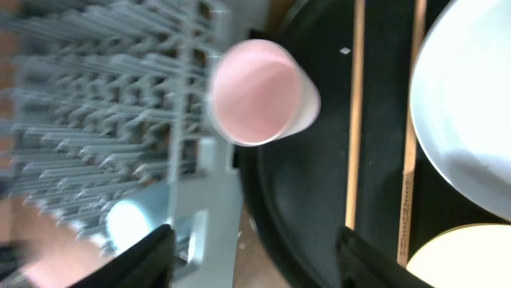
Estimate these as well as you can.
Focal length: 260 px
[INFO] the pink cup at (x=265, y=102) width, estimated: 8 centimetres
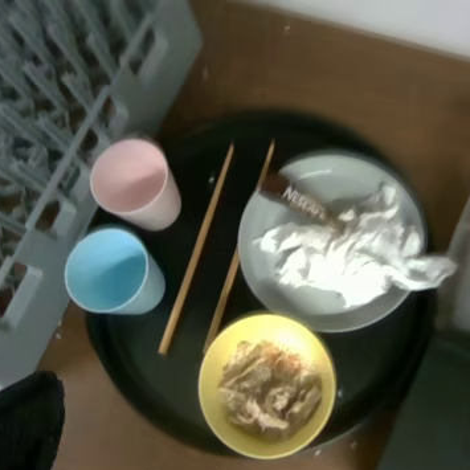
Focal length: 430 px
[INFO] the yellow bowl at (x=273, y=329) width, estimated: 12 centimetres
